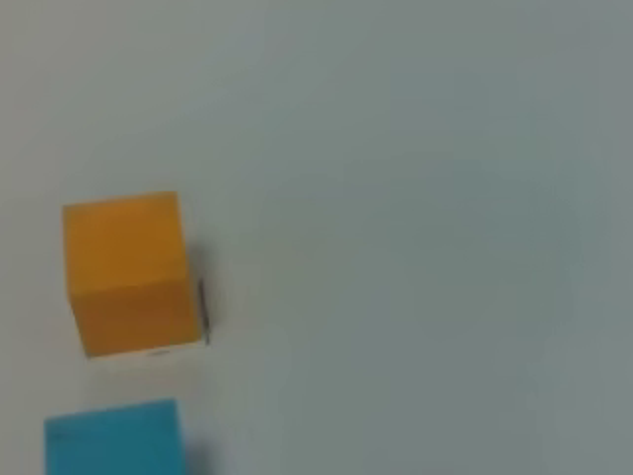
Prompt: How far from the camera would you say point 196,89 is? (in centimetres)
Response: 53.7 cm

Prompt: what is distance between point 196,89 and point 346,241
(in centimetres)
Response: 11.0 cm

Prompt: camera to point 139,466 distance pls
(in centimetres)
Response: 37.1 cm

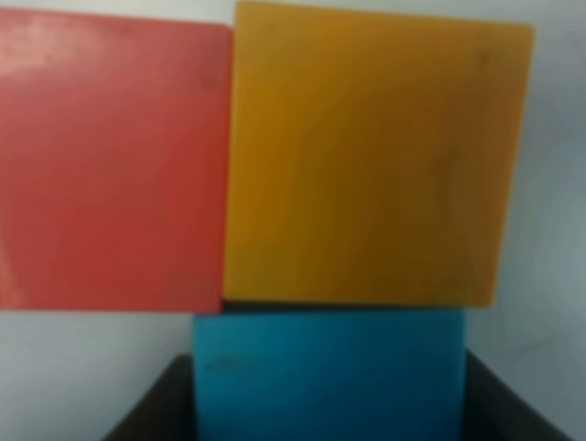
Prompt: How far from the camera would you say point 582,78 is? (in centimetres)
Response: 12.9 cm

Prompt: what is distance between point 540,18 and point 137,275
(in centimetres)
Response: 9.1 cm

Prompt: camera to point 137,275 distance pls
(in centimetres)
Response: 9.2 cm

